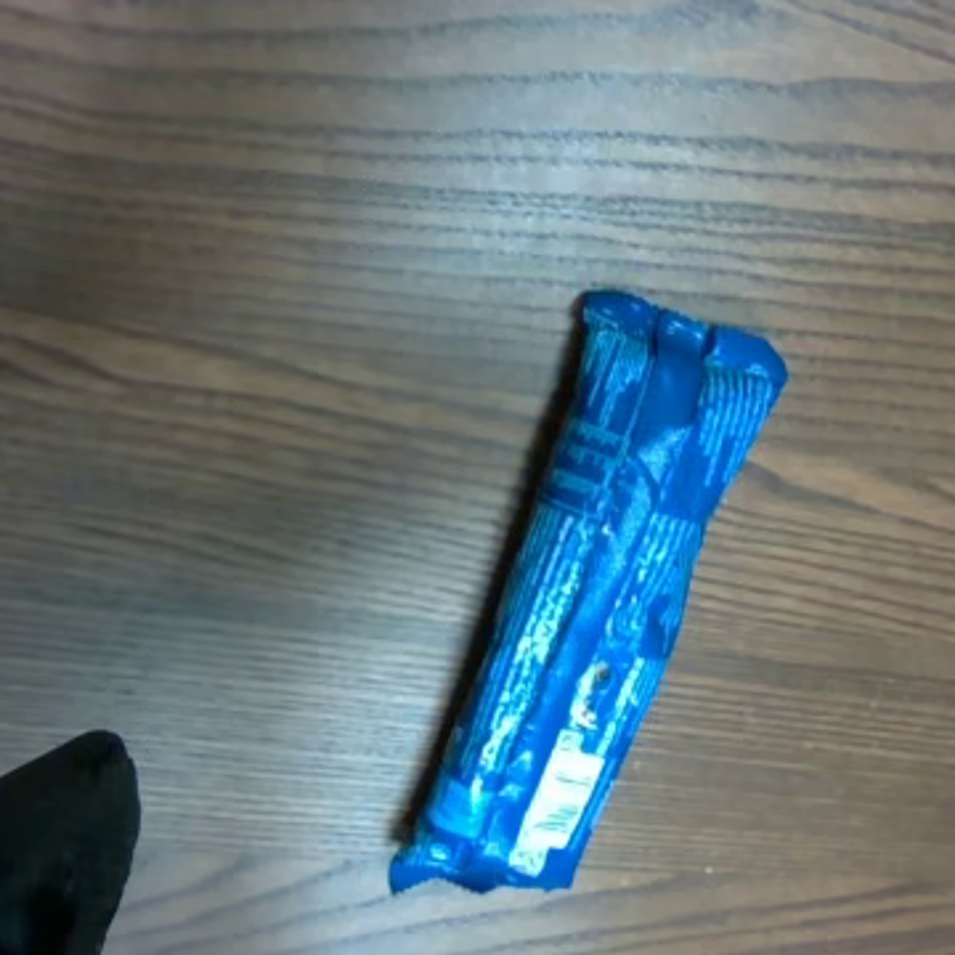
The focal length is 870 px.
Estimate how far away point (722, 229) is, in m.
0.249
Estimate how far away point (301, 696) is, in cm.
26.3
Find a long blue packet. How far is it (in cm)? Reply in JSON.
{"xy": [683, 380], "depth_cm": 23.7}
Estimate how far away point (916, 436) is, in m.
0.284
